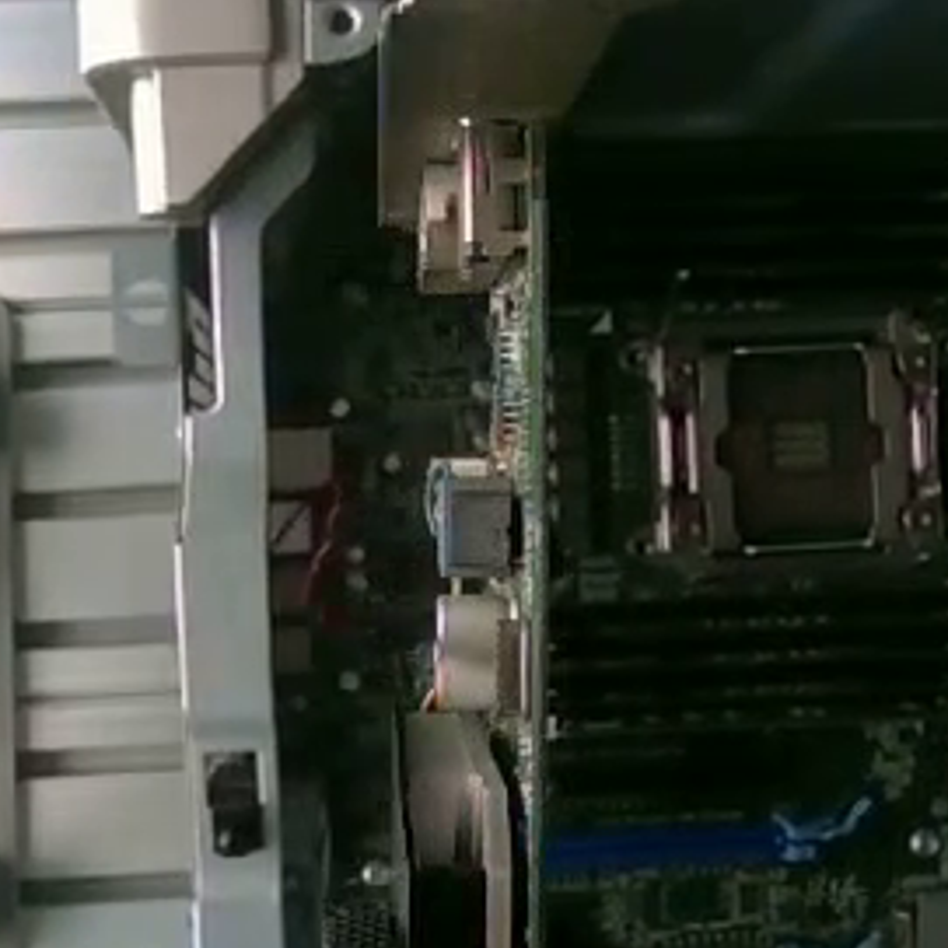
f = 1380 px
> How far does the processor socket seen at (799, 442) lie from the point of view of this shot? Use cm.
40.7 centimeters
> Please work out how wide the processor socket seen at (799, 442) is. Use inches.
3.3 inches
